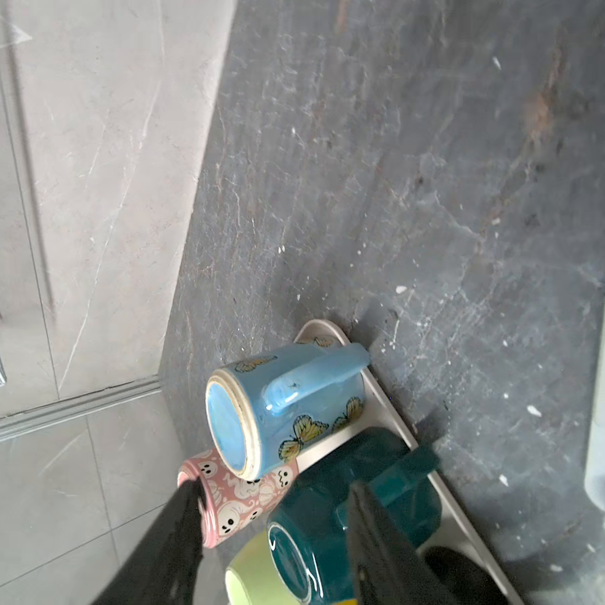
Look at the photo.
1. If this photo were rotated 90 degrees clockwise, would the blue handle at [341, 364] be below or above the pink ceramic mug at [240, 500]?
below
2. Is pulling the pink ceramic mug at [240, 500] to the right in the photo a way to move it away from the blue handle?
no
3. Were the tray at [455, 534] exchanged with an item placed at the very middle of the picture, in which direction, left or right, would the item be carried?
right
